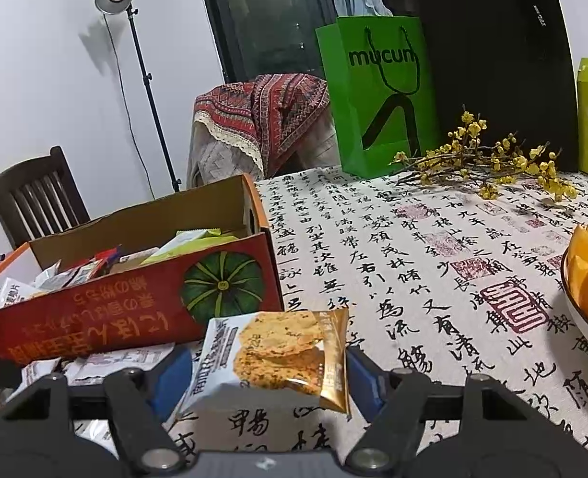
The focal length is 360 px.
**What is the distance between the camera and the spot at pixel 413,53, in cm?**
51.4

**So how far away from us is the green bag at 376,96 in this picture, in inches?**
20.8

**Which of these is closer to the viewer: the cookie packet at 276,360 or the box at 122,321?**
cookie packet

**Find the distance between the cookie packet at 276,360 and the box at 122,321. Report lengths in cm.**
15.6

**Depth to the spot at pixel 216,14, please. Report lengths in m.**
1.678

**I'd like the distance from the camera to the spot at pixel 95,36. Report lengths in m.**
1.454

